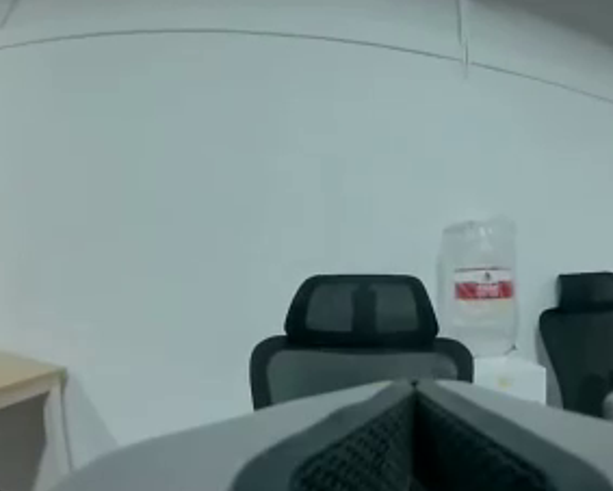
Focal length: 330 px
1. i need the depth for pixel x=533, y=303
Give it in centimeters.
About 106.6 cm
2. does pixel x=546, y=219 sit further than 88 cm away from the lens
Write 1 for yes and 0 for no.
1
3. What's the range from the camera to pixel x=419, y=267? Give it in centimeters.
About 110.6 cm
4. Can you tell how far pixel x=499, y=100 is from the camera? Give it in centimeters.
About 118.5 cm
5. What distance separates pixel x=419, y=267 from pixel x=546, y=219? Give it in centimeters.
About 62.0 cm
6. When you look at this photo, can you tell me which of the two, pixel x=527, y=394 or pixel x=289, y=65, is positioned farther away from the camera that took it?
Pixel x=289, y=65
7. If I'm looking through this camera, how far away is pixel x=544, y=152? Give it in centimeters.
About 114.5 cm
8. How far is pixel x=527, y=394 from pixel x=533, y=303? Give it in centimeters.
About 44.8 cm
